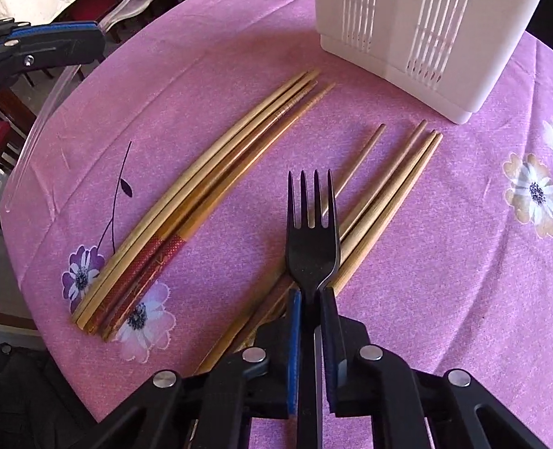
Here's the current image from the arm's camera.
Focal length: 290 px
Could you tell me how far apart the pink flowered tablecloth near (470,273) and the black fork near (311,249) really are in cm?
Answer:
8.9 cm
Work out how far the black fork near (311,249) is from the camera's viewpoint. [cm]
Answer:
13.4 cm
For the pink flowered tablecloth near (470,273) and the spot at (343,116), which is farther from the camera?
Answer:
the spot at (343,116)
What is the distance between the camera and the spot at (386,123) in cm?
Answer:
16.7 cm
